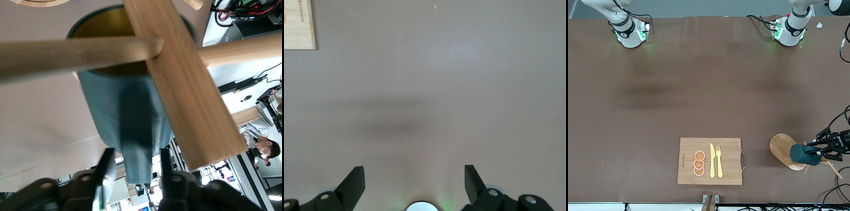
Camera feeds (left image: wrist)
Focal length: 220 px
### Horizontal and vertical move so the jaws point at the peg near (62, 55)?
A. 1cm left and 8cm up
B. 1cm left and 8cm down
A

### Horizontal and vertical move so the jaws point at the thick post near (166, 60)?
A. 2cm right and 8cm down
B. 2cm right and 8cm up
B

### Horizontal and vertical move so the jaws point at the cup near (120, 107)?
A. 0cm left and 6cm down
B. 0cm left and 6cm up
B

